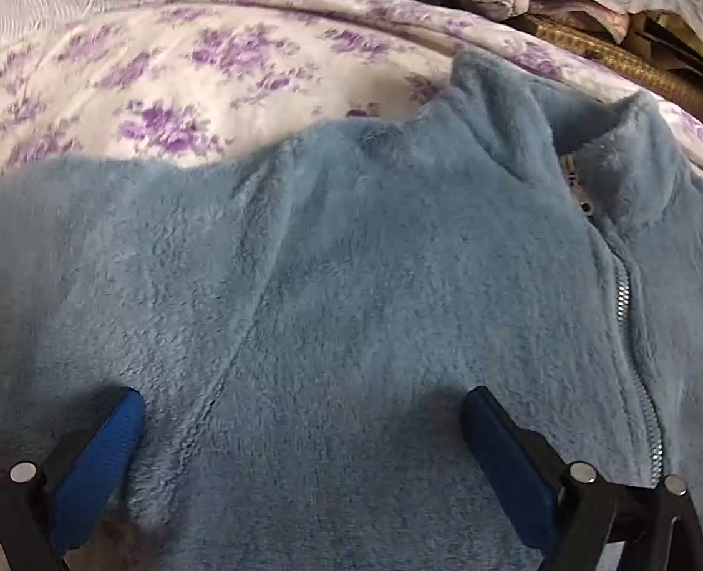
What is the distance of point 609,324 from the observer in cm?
12.0

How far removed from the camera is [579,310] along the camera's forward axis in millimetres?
122

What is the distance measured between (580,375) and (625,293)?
0.05 metres

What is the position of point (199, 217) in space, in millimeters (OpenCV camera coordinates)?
(-51, -23, 121)

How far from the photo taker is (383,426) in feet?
0.31

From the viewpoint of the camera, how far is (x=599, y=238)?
143mm

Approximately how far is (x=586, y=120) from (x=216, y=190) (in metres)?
0.19

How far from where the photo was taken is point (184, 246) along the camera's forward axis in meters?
0.11

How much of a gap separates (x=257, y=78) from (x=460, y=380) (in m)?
0.20

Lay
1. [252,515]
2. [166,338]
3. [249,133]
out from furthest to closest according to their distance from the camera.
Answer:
[249,133] > [166,338] > [252,515]

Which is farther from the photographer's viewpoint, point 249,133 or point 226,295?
point 249,133

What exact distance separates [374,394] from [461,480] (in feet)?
0.11

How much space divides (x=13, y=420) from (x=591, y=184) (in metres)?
0.26

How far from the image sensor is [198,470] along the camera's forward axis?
8.0 centimetres

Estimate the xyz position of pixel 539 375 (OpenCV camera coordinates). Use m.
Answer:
(0.059, 0.027, 0.106)

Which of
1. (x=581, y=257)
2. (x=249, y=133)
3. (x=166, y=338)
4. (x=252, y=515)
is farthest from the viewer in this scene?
(x=249, y=133)

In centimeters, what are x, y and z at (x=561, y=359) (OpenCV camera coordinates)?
(6.9, 2.4, 11.0)

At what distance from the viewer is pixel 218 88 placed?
19.6 centimetres

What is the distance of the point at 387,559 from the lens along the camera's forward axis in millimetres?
74

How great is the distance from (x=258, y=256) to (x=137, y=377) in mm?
52

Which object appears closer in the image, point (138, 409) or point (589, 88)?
point (138, 409)

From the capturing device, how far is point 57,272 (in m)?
0.10
